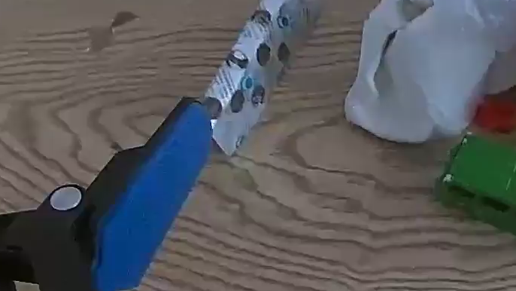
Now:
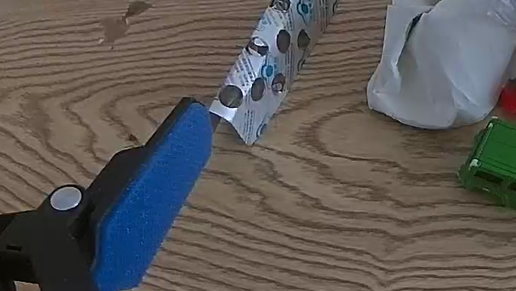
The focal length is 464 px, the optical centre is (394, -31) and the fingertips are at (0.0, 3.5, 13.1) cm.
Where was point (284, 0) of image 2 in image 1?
[265, 13]
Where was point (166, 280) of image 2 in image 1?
[150, 287]
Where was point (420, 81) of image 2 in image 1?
[396, 96]
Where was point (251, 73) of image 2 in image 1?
[231, 85]
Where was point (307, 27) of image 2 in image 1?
[287, 40]
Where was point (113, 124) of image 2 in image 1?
[99, 131]
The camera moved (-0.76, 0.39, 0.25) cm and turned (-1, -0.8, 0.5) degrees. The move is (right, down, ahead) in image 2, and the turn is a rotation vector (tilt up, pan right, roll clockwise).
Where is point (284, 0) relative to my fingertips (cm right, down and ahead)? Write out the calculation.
Same point in image 1: (265, 13)
Lens distortion: too large to triangulate
Depth ≈ 24.2 cm
Right of the camera ≈ -5.9 cm
Down from the camera ≈ 1.6 cm
Offset = (right, down, depth) - fingertips = (-5.9, 1.6, 24.2) - (0.0, 3.5, 13.1) = (-5.9, -1.9, 11.1) cm
Between the fingers? no
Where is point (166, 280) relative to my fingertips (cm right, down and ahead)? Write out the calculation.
Same point in image 1: (150, 287)
Lens distortion: too large to triangulate
Depth ≈ 15.6 cm
Right of the camera ≈ -10.4 cm
Down from the camera ≈ 14.1 cm
Offset = (right, down, depth) - fingertips = (-10.4, 14.1, 15.6) - (0.0, 3.5, 13.1) = (-10.4, 10.6, 2.5) cm
Between the fingers? no
